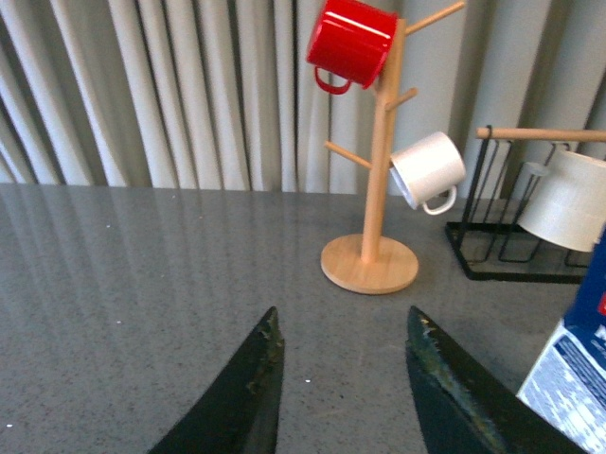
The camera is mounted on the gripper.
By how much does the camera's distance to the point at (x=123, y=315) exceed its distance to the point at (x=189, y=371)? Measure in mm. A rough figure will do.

about 66 millimetres

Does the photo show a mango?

no

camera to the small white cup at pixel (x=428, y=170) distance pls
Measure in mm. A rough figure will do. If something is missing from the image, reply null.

about 412 millimetres

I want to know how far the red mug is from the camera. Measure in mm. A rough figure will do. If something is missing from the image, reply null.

about 332 millimetres

